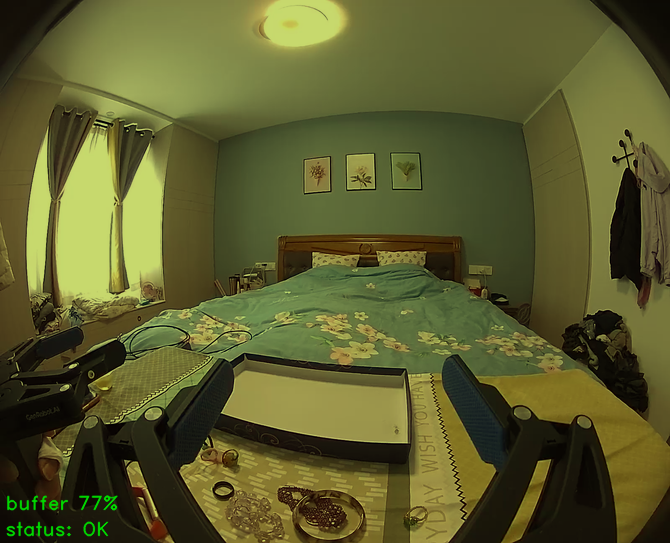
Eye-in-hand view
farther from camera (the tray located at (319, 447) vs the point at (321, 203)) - The point at (321, 203)
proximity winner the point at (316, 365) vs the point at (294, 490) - The point at (294, 490)
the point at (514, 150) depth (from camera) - 194.0 cm
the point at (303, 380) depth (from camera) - 42.5 cm
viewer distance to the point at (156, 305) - 206.4 cm
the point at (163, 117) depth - 175.0 cm
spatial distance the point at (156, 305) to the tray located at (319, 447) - 251.5 cm
